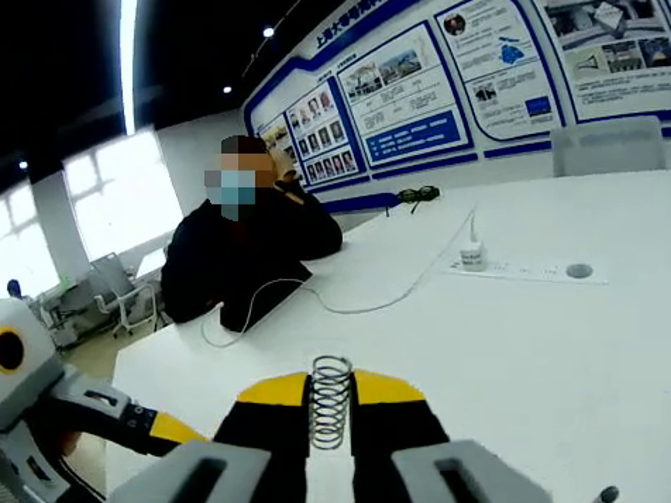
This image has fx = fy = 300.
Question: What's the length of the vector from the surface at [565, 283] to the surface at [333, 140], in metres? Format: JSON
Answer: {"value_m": 3.19}

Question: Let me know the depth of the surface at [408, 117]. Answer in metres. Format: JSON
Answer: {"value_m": 2.33}

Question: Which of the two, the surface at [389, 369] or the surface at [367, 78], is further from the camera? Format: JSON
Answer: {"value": "surface at [367, 78]"}

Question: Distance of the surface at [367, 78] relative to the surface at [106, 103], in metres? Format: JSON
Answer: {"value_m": 3.47}

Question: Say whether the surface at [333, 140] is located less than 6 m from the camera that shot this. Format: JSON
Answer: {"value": true}

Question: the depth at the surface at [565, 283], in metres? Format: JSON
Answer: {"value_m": 0.30}

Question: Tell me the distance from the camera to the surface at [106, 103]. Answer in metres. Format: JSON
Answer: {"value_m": 2.75}

